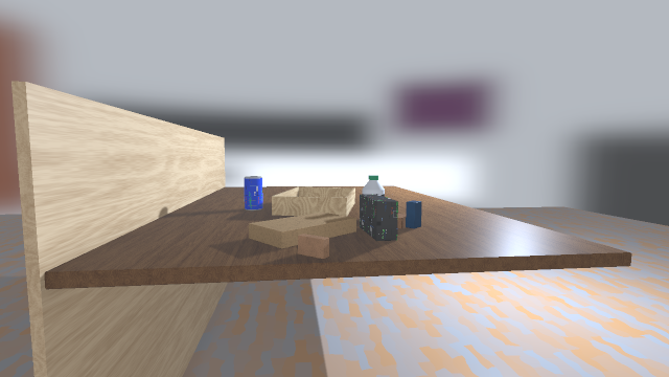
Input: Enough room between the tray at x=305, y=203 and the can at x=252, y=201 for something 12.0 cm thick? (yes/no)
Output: No
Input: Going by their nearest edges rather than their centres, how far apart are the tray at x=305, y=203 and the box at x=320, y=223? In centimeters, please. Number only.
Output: 13.5
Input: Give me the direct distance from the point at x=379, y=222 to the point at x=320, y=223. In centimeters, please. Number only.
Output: 14.1
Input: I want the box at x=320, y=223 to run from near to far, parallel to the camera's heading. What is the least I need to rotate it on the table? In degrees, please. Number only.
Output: 45
